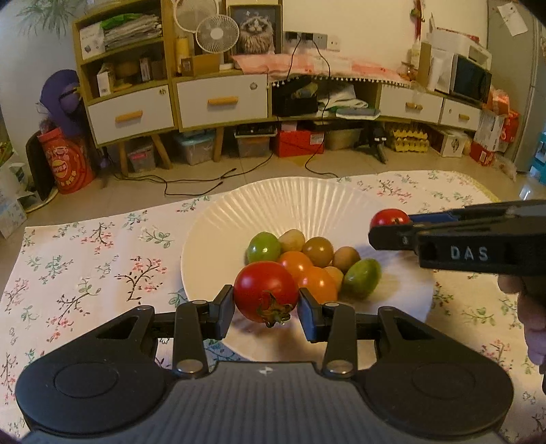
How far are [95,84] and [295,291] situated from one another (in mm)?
1164

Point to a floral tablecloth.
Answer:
[89,260]

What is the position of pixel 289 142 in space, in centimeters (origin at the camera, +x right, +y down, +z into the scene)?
(11.0, -41.2, 110.0)

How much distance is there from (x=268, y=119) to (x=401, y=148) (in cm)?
76.3

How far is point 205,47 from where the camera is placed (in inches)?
33.55

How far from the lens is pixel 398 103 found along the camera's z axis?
102.9cm

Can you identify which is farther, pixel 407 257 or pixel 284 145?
pixel 284 145

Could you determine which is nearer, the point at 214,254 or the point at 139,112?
the point at 214,254

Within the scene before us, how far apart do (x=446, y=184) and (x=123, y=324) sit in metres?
0.472

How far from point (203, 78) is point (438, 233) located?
3.254 feet

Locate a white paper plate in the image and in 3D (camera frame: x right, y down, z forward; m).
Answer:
[300, 202], at (0.038, -0.034, 0.270)

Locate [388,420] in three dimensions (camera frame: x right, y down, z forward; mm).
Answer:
(27, 41, 40)

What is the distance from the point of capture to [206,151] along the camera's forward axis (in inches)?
42.60

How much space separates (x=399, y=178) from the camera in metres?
0.352

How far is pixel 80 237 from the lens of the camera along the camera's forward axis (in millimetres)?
271

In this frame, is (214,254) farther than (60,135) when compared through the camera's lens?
No

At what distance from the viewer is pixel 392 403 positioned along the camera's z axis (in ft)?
0.143

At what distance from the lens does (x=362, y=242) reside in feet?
0.785

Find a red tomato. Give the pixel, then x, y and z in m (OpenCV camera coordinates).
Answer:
(265,289), at (0.000, 0.029, 0.130)

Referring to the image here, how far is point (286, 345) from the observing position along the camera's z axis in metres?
0.151
